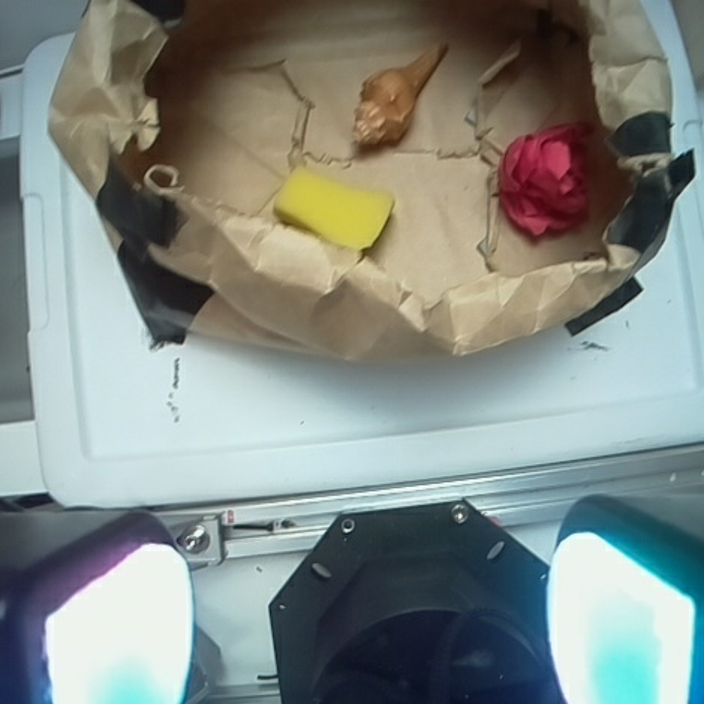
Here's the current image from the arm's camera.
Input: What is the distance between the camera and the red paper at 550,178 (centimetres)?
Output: 23.9
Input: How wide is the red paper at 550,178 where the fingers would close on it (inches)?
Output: 1.8
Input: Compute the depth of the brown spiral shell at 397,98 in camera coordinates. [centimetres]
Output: 26.8
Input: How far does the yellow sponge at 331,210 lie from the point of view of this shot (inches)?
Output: 10.1
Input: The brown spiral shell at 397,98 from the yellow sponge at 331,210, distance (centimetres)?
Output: 7.7
